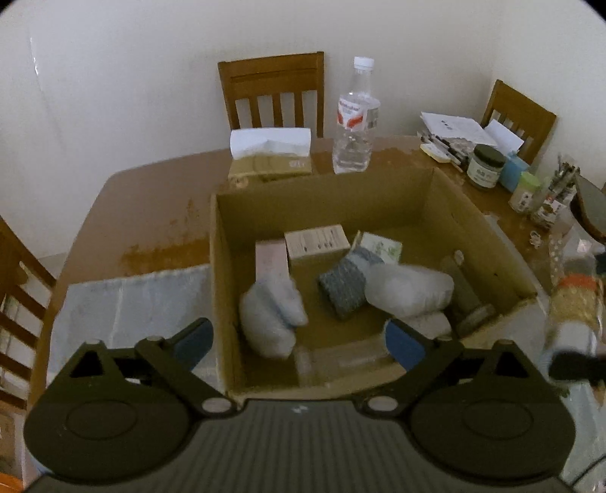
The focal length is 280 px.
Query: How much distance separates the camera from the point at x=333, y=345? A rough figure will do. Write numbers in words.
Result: Twenty-nine centimetres.
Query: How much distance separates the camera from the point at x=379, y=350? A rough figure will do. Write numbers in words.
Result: Twenty-six centimetres.
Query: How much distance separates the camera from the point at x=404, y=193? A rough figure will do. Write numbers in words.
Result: Thirty-five centimetres.
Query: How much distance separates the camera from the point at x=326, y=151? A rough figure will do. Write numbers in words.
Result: Fifty-six centimetres.
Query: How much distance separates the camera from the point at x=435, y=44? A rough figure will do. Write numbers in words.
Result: Eighty-five centimetres.
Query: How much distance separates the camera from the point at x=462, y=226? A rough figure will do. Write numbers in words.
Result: Thirty-one centimetres.
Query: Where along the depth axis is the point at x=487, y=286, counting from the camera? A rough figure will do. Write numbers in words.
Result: Twenty-seven centimetres.
